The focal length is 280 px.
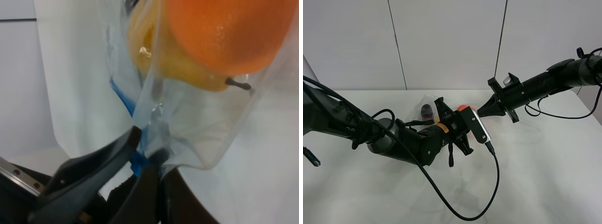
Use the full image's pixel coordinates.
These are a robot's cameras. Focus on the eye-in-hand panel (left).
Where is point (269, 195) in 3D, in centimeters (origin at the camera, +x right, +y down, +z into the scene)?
(9.8, 6.8, 23.6)

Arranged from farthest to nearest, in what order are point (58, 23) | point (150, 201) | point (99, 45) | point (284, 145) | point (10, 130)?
point (10, 130) > point (58, 23) > point (99, 45) > point (284, 145) > point (150, 201)

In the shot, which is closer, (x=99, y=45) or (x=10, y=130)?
(x=99, y=45)

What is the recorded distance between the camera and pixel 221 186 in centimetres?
28.1

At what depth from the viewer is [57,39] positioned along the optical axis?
581 millimetres

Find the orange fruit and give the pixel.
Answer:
(224, 31)

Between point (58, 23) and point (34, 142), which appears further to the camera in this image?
point (34, 142)

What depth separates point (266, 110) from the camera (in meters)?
0.22

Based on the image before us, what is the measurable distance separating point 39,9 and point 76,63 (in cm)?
20.6

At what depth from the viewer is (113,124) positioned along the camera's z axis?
45.4 centimetres

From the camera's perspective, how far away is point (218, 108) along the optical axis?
23.2cm

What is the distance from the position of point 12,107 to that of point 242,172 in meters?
0.67

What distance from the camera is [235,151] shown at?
0.26 m

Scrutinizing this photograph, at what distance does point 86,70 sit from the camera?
494 millimetres

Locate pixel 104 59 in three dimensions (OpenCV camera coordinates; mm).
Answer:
(-69, -79, 427)

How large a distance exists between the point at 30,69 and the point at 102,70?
0.38 m

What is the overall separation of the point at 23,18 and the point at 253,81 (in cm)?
62.4

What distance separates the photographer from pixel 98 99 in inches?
18.94
